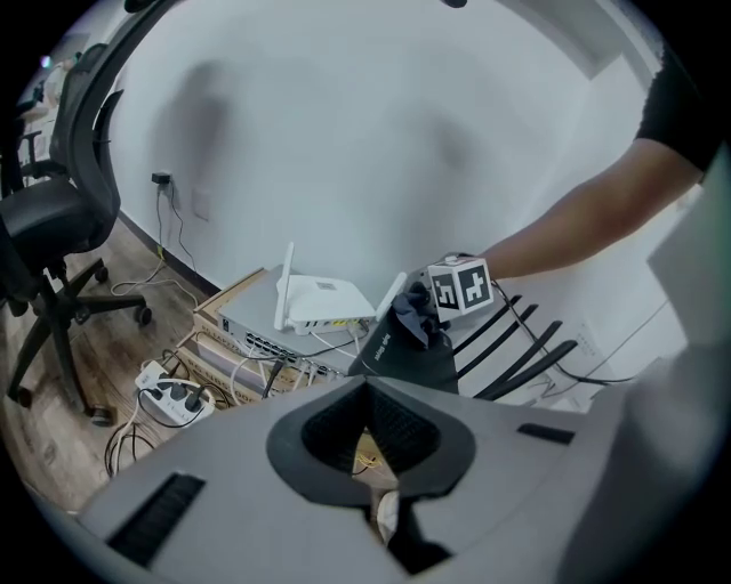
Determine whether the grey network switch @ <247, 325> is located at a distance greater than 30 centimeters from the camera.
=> no
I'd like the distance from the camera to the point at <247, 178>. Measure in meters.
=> Estimated at 0.356 meters.
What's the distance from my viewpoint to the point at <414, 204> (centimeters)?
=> Maybe 35.2 centimeters.
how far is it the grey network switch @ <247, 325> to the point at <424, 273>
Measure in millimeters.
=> Roughly 311 millimeters.
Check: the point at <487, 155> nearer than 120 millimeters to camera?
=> no
